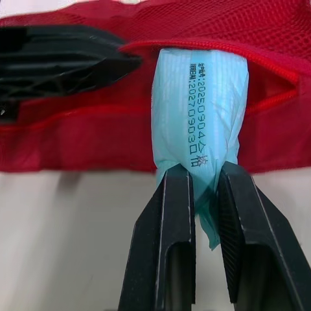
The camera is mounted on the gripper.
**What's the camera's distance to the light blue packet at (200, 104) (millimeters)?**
Depth: 89 mm.

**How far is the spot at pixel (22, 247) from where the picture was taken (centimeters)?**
15.0 cm from the camera.

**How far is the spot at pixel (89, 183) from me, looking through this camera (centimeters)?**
About 15.4 cm.

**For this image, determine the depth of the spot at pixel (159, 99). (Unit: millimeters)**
Looks like 99 mm.

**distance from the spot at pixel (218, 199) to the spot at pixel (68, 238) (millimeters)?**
Somewhere around 97 mm.

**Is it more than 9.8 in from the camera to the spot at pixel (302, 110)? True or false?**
false

